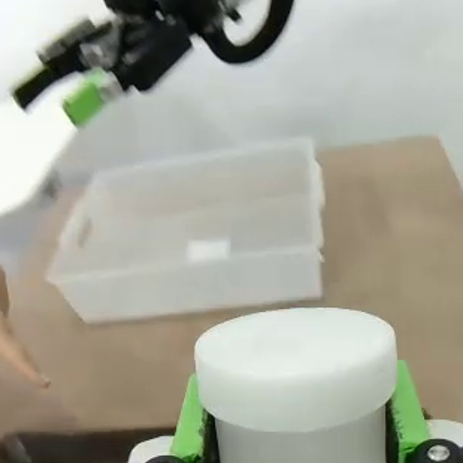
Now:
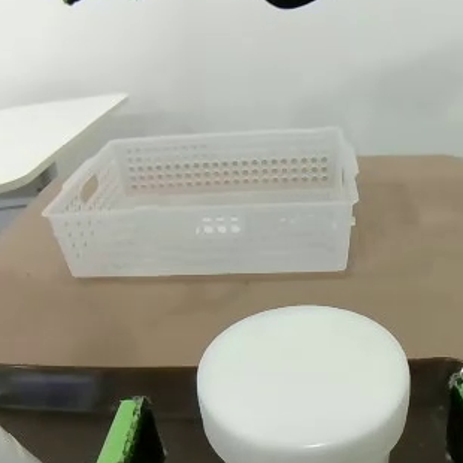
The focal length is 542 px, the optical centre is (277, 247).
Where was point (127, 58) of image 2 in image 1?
hidden
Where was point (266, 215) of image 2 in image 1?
[242, 263]
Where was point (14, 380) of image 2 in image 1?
[50, 441]
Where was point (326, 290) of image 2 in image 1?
hidden
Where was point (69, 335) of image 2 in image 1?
[88, 384]
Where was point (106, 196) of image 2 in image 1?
[102, 231]
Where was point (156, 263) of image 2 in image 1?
[152, 307]
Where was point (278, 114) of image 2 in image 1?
[263, 78]
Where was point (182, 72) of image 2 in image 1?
hidden
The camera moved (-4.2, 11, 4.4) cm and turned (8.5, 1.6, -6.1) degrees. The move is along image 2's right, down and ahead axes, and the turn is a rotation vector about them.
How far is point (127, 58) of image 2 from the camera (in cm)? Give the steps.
Match in image 1: hidden, so can't triangulate
Depth ≈ 136.7 cm
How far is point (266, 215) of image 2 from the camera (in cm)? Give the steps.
Match in image 1: (242, 263)
Lens distortion: small
Without the rotation = (242, 263) rotated by (-8.5, -1.6, 6.1) degrees = (220, 340)
Parallax in y = 340 - 215 = 125 px
Pixels from centre = 340 - 247 = 93 px
Depth = (focal length · move down - pixels from centre · move ahead) / parallax = (542 · 11 - 93 · 4.4) / 125 = (5962 - 409.2) / 125 = 5552.8 / 125 = 44.4 cm
